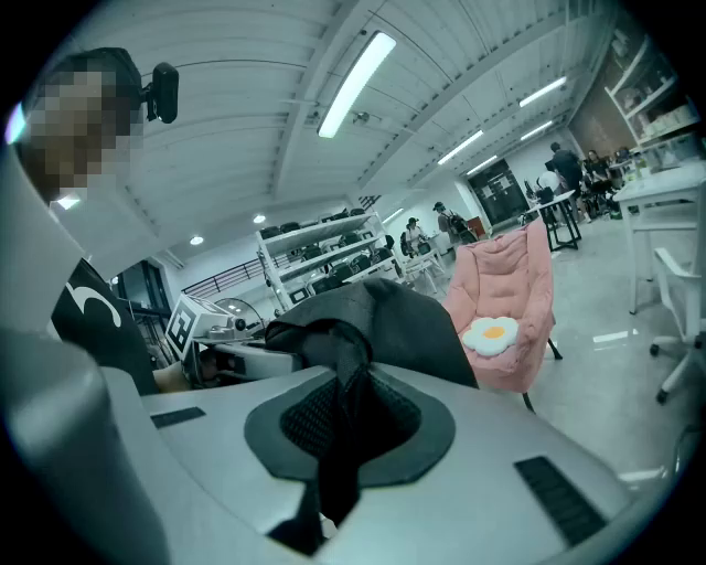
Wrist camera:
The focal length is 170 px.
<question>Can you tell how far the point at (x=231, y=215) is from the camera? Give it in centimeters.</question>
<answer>About 236.3 cm.</answer>
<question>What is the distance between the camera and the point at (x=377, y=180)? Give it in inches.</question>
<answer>The depth is 144.4 in.</answer>
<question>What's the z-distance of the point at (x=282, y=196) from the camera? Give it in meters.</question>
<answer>2.663 m from the camera.</answer>
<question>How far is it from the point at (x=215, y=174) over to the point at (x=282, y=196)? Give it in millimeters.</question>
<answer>Best guess: 1241 mm.</answer>
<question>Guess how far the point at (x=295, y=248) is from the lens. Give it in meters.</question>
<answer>It's roughly 2.598 m from the lens.</answer>
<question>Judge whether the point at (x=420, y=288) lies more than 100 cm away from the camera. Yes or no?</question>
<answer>Yes.</answer>
